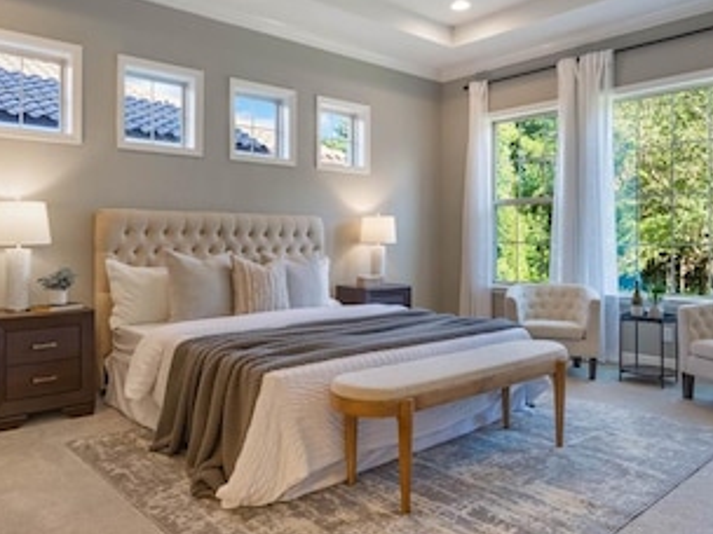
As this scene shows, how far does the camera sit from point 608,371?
5269mm

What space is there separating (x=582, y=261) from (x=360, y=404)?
3575mm

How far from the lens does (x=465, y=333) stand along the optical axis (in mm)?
3634

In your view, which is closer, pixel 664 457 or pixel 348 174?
pixel 664 457

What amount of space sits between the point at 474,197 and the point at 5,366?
183 inches

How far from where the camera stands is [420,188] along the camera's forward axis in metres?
6.59

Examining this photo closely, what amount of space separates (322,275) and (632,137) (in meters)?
3.07

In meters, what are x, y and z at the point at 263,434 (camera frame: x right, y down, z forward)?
(-0.42, 0.73, 2.54)

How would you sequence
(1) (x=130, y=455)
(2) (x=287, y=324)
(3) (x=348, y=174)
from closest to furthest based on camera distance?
1. (1) (x=130, y=455)
2. (2) (x=287, y=324)
3. (3) (x=348, y=174)

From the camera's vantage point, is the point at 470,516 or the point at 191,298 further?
the point at 191,298

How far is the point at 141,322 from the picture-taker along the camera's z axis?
12.9 feet

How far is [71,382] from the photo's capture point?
142 inches

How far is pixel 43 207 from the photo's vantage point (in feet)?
11.6

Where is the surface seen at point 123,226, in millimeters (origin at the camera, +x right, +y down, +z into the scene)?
(-1728, -307, 4139)

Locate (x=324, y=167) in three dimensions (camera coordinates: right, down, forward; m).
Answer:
(-0.34, -0.98, 5.60)

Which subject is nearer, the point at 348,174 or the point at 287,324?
the point at 287,324

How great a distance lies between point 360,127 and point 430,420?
11.9ft

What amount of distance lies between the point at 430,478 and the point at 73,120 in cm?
333

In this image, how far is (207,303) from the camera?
410 cm

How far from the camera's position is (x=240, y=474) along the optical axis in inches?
99.1

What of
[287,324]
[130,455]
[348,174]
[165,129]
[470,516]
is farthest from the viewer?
[348,174]

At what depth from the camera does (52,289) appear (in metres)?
3.75

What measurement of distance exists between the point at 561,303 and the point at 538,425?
1797mm
